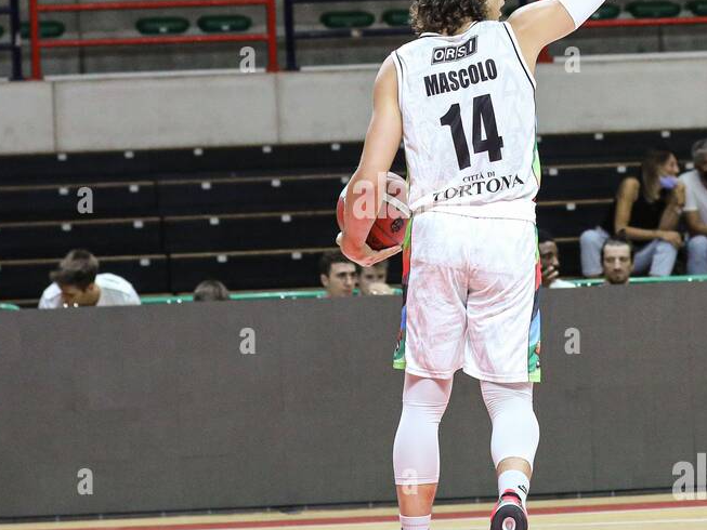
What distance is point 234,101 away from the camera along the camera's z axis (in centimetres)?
1425

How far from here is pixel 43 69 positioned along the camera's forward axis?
17070 mm

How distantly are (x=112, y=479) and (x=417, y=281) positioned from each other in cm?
477

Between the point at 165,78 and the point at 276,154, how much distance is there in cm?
116

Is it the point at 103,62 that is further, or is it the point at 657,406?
the point at 103,62

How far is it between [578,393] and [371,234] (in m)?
4.50

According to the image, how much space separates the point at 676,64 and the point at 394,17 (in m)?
3.59

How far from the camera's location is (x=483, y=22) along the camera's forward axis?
4.68m

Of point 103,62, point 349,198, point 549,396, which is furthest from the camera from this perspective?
point 103,62

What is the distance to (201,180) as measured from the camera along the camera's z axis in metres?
13.8

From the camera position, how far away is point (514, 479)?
14.7 feet

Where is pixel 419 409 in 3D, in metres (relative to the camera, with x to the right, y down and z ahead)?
(0.18, 0.40, 4.64)

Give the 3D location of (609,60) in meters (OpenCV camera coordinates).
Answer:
(2.17, -1.74, 14.34)

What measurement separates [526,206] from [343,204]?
50 centimetres

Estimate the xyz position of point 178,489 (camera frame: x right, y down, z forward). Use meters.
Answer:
(-0.93, 1.19, 9.01)

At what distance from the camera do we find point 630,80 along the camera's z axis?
1428cm

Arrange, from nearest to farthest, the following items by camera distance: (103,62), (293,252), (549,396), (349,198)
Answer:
(349,198), (549,396), (293,252), (103,62)

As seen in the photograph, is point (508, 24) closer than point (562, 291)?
Yes

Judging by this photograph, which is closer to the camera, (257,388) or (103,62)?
(257,388)

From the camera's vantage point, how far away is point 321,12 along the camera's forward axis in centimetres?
1741

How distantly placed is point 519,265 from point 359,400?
454 centimetres

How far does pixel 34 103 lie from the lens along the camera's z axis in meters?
14.1

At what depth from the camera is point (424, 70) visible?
15.2 feet
